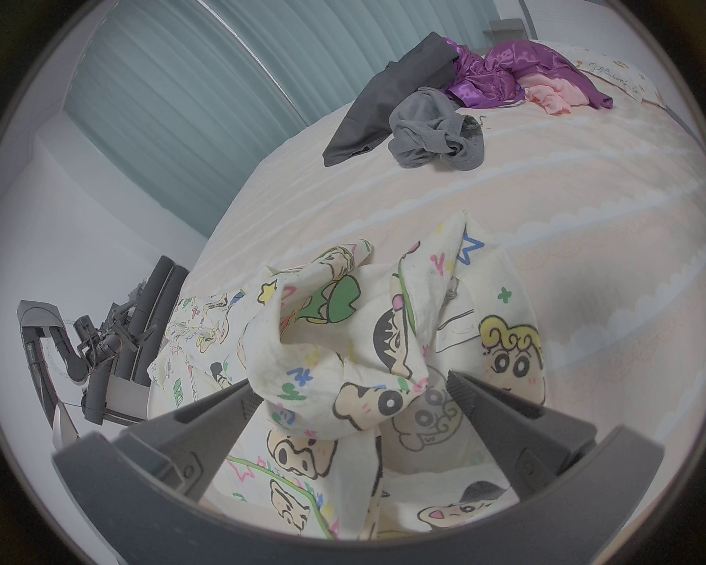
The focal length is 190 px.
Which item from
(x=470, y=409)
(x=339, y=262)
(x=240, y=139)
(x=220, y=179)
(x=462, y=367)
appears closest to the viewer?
(x=470, y=409)

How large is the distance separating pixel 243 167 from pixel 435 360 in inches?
74.47

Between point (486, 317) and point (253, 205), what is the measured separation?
562 millimetres

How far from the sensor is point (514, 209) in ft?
0.36

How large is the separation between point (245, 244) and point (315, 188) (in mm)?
175

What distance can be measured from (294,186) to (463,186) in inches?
13.11

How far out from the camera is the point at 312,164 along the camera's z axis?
391 millimetres

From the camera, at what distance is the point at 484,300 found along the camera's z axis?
9.4cm

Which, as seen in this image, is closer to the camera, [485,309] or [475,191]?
[485,309]

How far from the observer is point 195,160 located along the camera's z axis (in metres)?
1.17

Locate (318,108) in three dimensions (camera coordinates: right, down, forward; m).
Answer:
(-0.235, -1.197, 1.008)

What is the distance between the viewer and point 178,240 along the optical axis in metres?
1.56

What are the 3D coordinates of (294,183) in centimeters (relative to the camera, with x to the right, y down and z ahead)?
(-12.7, -21.7, 37.8)

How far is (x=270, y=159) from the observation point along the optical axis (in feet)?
2.83

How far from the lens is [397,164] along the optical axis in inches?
8.53

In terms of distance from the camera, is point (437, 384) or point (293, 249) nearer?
point (437, 384)

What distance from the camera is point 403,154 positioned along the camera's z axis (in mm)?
188

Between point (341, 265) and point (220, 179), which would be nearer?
point (341, 265)

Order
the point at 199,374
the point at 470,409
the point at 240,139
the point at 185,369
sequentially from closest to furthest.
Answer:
the point at 470,409
the point at 199,374
the point at 185,369
the point at 240,139

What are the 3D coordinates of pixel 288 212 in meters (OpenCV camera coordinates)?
(-0.109, -0.120, 0.304)

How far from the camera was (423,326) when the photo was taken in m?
0.09

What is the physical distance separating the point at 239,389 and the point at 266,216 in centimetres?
36.7

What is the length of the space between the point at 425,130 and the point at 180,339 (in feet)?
1.25
